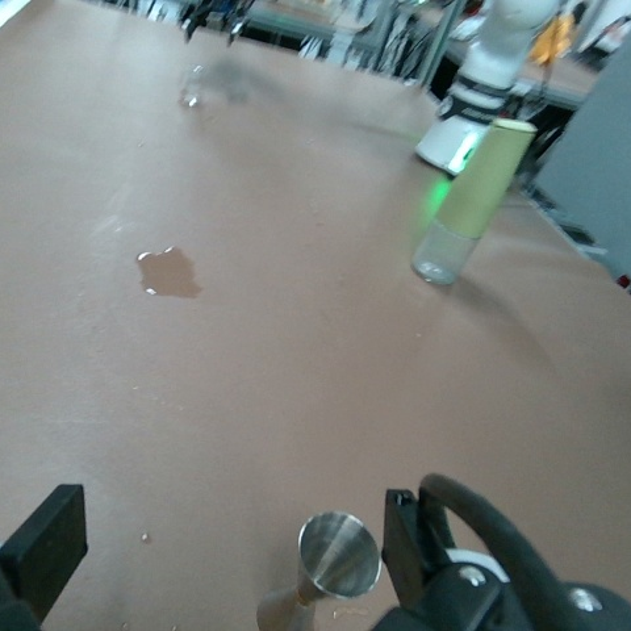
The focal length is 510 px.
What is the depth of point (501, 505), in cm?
48.6
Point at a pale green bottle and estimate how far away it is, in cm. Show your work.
Pixel: (473, 197)
Edge pixels: (428, 280), (516, 120)
Size in pixels = √((516 − 428)² + (280 − 120)²) = 183 px
Actual size ≈ 24.0 cm
Depth = focal length × actual size ÷ size in pixels = 510 × 24.0 ÷ 183 = 66.9 cm
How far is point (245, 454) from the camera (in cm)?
45.7
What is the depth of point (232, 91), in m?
1.182
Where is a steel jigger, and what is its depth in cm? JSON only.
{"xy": [335, 559], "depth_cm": 30.1}
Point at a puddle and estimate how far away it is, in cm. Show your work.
Pixel: (168, 274)
Edge pixels: (141, 280), (193, 270)
Size in pixels = √((193 − 141)² + (280 − 270)²) = 53 px
Actual size ≈ 6.6 cm
Depth = focal length × actual size ÷ size in pixels = 510 × 6.6 ÷ 53 = 63.5 cm
